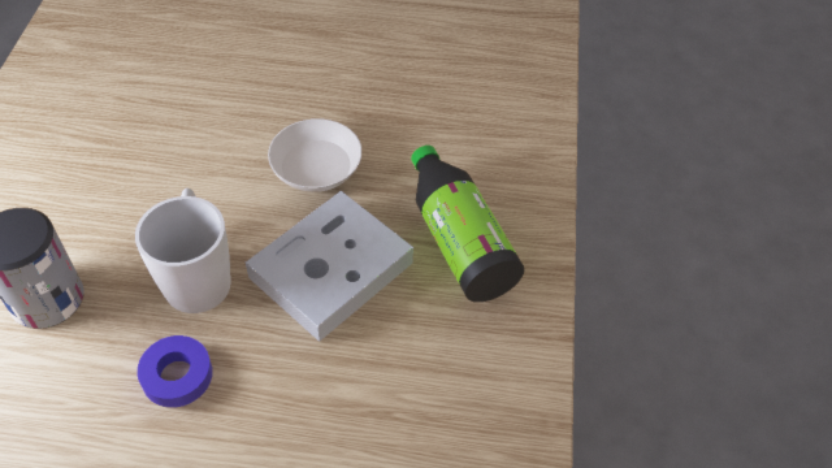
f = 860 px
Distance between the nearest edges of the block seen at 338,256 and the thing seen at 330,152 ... 0.5 inches
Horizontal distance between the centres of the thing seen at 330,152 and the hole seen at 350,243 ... 5.4 inches
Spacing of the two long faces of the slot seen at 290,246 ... 0.5 inches
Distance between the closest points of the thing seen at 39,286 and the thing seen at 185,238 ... 2.9 inches
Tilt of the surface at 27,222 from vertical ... 90 degrees
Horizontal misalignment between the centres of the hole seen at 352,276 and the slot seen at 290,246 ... 3.0 inches
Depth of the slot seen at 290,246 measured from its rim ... 0.2 inches
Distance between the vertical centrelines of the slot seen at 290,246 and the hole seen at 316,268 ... 1.5 inches
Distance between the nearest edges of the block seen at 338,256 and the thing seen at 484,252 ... 1.0 inches
